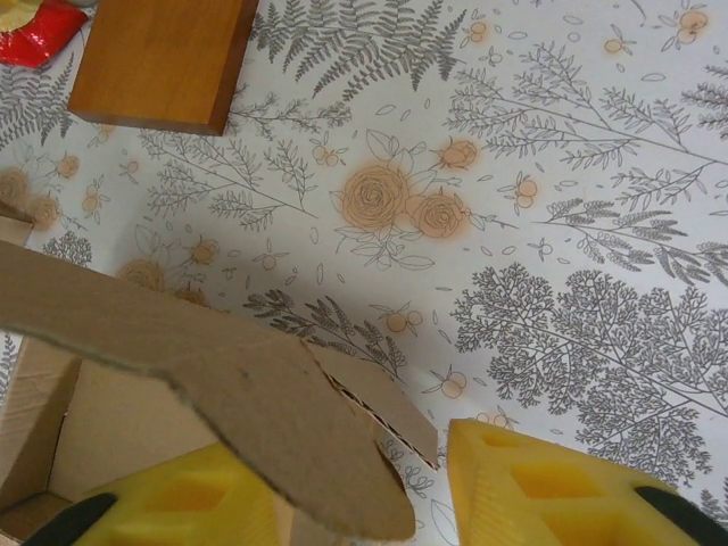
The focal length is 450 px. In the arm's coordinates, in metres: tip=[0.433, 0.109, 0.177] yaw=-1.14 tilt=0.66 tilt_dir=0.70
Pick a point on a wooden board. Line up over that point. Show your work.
Wooden board: at (163, 59)
Spot straight below the gripper: (430, 390)
Gap right in the image ≈ -0.171 m
Gap up in the image ≈ 0.224 m
Image right, in the arm's axes = (cos(yaw), sin(yaw)) = (cos(-1.14), sin(-1.14)) = (0.418, -0.909)
Image up, in the arm's axes = (-sin(yaw), cos(yaw)) = (0.909, 0.418)
Move = gap right × image right + gap up × image up = -0.171 × (0.418, -0.909) + 0.224 × (0.909, 0.418) = (0.132, 0.249) m
Goal = tip + move = (0.433, 0.109) + (0.132, 0.249) = (0.565, 0.358) m
Length of the move = √(0.132² + 0.249²) = 0.282 m
Lined up to begin with (within 0.02 m)? 0.282 ≥ 0.02, so no
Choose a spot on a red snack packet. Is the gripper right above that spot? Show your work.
Red snack packet: at (29, 46)
Spot straight below the gripper: (430, 390)
Gap right in the image ≈ -0.288 m
Gap up in the image ≈ 0.257 m
Image right, in the arm's axes = (cos(yaw), sin(yaw)) = (cos(-1.14), sin(-1.14)) = (0.418, -0.909)
Image up, in the arm's axes = (-sin(yaw), cos(yaw)) = (0.909, 0.418)
Move = gap right × image right + gap up × image up = -0.288 × (0.418, -0.909) + 0.257 × (0.909, 0.418) = (0.113, 0.369) m
Goal = tip + move = (0.433, 0.109) + (0.113, 0.369) = (0.546, 0.478) m
Length of the move = √(0.113² + 0.369²) = 0.386 m
Lined up (within 0.02 m)? 0.386 ≥ 0.02, so no
